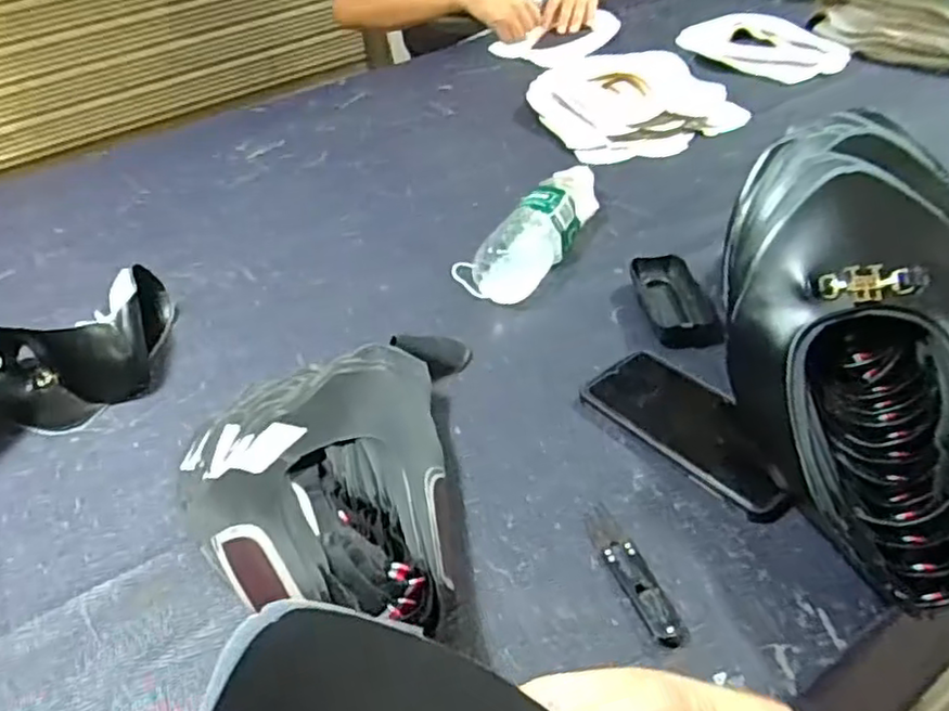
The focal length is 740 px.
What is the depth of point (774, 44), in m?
1.151
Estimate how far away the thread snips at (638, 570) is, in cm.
45.0
